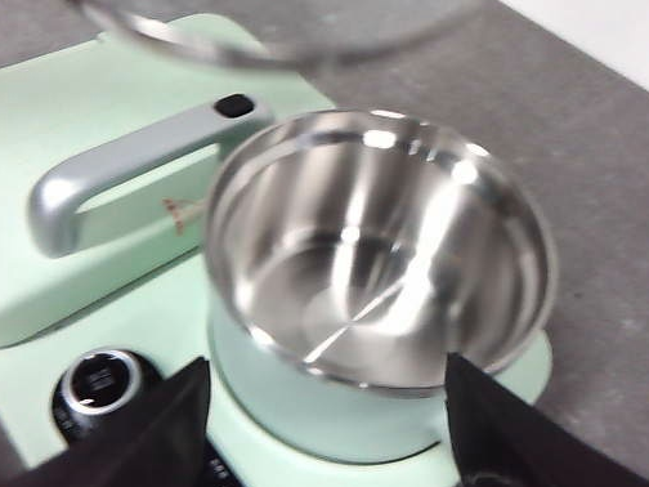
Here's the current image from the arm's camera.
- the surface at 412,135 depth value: 30.4 centimetres
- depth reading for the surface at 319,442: 26.5 centimetres
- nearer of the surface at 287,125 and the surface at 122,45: The surface at 287,125
